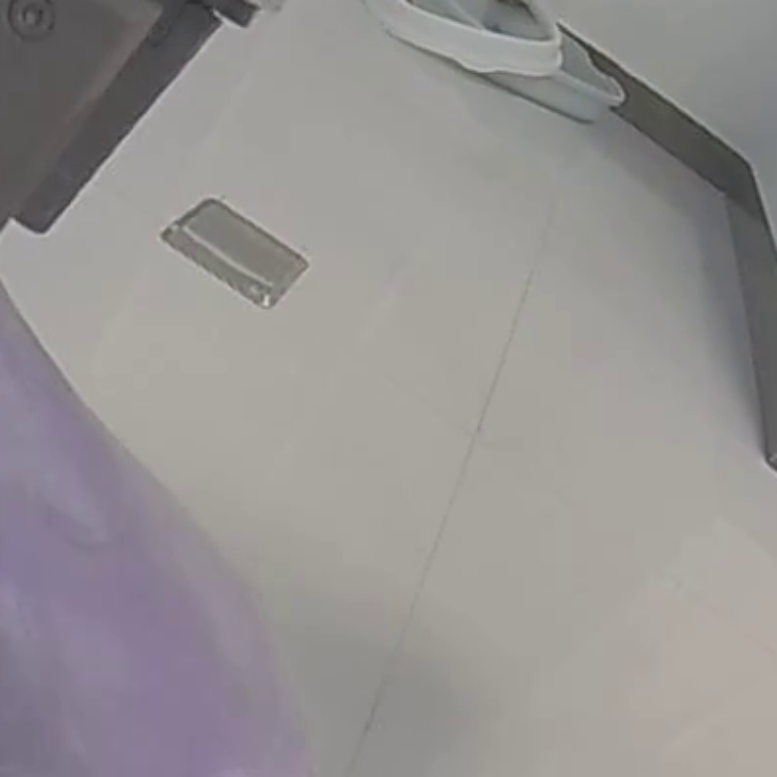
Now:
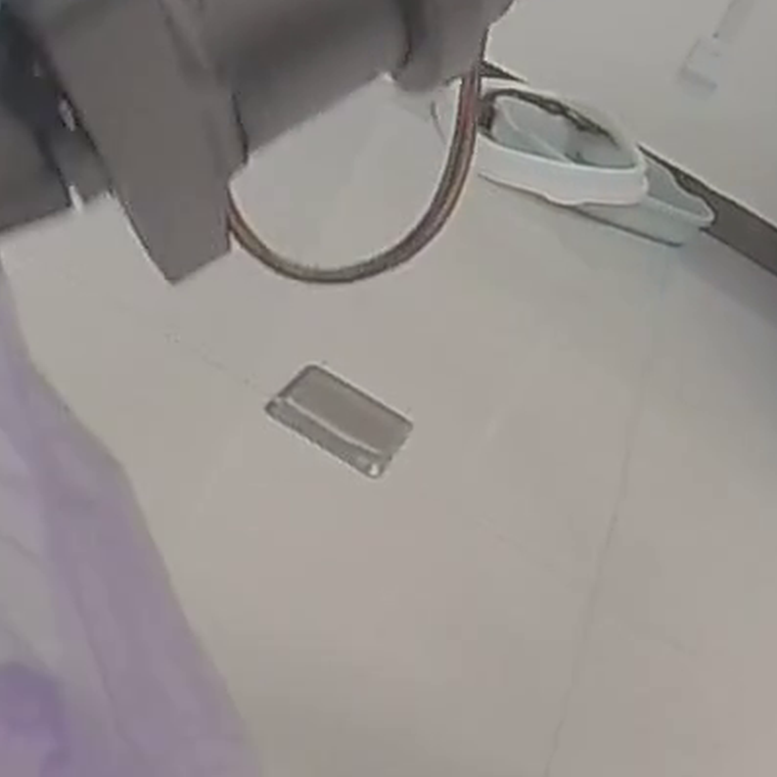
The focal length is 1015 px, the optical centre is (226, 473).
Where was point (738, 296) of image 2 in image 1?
[643, 177]
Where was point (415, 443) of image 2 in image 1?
[308, 279]
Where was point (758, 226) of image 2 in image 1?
[667, 110]
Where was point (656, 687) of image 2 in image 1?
[531, 528]
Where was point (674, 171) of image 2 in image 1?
[589, 49]
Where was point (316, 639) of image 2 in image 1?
[200, 455]
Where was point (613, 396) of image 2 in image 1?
[509, 256]
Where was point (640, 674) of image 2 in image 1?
[516, 514]
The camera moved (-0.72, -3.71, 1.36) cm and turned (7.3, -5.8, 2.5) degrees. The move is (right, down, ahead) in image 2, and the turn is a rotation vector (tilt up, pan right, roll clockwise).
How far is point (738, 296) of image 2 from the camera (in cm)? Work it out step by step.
Match in image 1: (643, 177)
Lens distortion: too large to triangulate
Depth by eye ~ 166.5 cm
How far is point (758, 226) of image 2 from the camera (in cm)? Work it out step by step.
Match in image 1: (667, 110)
Lens distortion: too large to triangulate
Depth by eye ~ 184.4 cm
